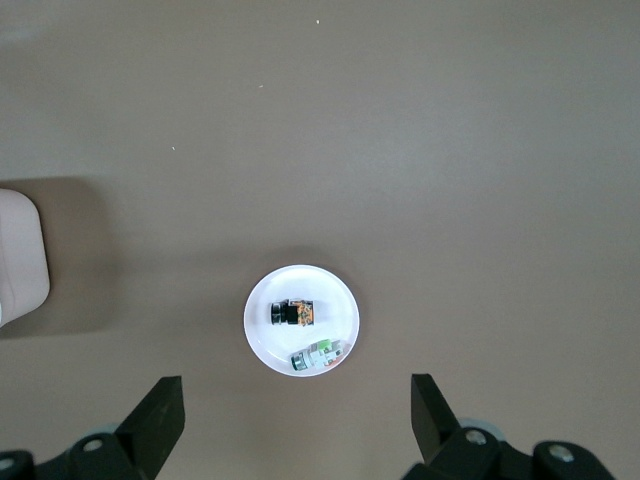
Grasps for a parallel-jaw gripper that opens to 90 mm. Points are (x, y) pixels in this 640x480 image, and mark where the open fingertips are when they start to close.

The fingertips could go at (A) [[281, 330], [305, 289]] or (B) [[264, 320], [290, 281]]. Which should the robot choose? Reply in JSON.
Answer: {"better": "A", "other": "slips"}

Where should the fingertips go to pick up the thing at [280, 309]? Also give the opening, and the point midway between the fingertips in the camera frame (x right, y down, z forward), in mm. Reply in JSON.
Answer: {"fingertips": [[292, 325], [294, 293]], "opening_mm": 53, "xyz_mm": [-46, 110, 625]}

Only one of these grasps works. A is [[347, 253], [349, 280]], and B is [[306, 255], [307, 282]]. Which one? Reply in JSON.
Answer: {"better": "B", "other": "misses"}

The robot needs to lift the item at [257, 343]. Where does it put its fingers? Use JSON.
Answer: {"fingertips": [[240, 306], [262, 310]]}

